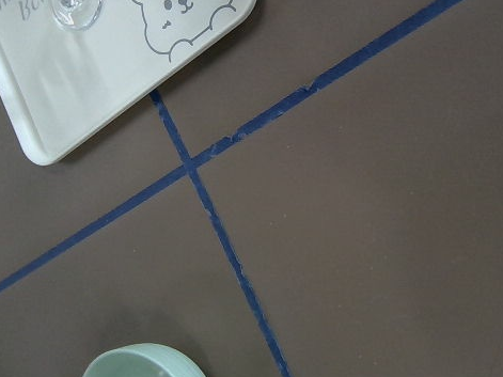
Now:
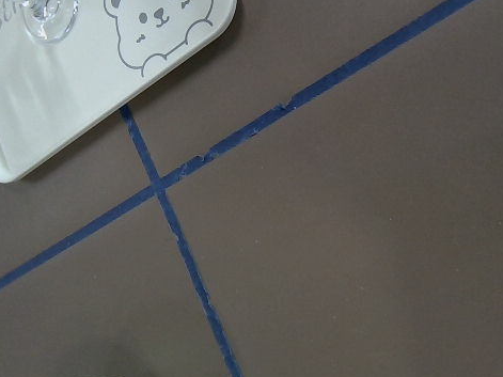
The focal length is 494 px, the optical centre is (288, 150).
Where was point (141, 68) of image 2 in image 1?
[168, 54]
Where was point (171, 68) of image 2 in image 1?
[197, 54]
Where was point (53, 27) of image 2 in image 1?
[81, 15]
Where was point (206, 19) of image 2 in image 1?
[230, 5]
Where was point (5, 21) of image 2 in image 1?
[34, 10]
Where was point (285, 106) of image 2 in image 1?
[309, 88]
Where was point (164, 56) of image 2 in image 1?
[190, 41]
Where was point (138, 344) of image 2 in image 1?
[177, 311]
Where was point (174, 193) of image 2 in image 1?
[205, 172]
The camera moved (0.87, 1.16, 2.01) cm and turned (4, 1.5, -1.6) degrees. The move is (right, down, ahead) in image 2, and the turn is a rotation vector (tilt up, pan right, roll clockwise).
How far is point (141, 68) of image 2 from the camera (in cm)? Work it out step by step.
In image 1: (168, 54)
Lens distortion: small
With the camera's turn undone = (168, 54) rotated by (-4, -1.5, 1.6) degrees = (158, 85)
Parallax in x = 158 - 141 = 17 px
Pixels from centre = 158 - 288 = -130 px
Depth = (focal length * move right - pixels from centre * move ahead) / parallax = (494 * 0.87 - (-130) * 2.01) / 17 = (429.78 - (-261.3)) / 17 = 691.08 / 17 = 40.7 cm
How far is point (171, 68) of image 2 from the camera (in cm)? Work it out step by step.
In image 1: (197, 54)
Lens distortion: small
With the camera's turn undone = (197, 54) rotated by (-4, -1.5, 1.6) degrees = (187, 86)
Parallax in y = 86 - 68 = 18 px
Pixels from centre = 86 - 150 = -64 px
Depth = (focal length * move down - pixels from centre * move ahead) / parallax = (494 * 1.16 - (-64) * 2.01) / 18 = (573.04 - (-128.64)) / 18 = 701.68 / 18 = 39.0 cm
